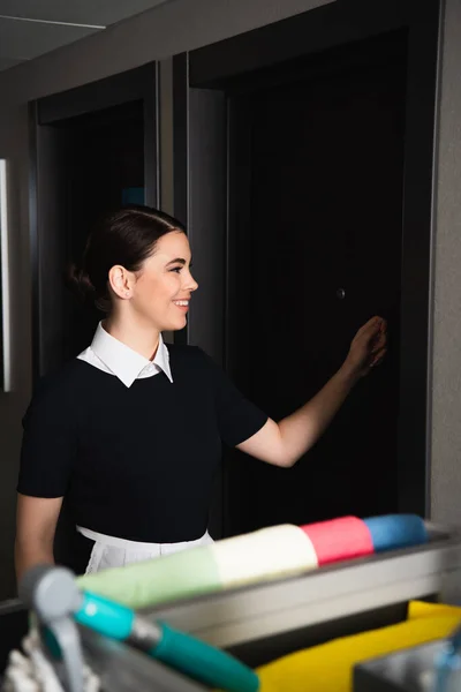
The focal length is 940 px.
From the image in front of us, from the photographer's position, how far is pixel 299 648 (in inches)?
45.3

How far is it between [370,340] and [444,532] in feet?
3.71

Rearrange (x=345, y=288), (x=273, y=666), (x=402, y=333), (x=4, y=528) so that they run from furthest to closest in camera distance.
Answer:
(x=4, y=528)
(x=345, y=288)
(x=402, y=333)
(x=273, y=666)

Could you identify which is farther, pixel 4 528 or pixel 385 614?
pixel 4 528

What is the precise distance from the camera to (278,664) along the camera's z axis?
3.53 feet

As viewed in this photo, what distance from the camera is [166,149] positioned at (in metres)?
2.97

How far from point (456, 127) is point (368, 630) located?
1193 mm

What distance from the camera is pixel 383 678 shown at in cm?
92

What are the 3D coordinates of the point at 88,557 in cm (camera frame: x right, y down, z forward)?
(-33, 49, 219)

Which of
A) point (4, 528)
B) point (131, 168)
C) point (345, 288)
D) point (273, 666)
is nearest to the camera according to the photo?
point (273, 666)

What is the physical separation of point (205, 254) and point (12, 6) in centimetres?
91

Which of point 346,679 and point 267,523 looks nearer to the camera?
point 346,679

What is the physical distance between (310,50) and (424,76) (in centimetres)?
42

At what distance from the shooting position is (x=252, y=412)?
233 cm

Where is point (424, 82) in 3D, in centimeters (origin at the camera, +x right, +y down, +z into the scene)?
(42, -57, 205)

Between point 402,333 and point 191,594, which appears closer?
point 191,594

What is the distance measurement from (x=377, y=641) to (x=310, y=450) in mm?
1594

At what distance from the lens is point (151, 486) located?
2.13 metres

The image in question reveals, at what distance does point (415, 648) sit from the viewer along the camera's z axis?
0.96m

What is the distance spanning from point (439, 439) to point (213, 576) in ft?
3.65

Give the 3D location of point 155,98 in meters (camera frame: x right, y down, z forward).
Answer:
(-0.24, -0.78, 2.98)

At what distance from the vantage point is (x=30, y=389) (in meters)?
3.87

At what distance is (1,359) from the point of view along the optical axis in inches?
157
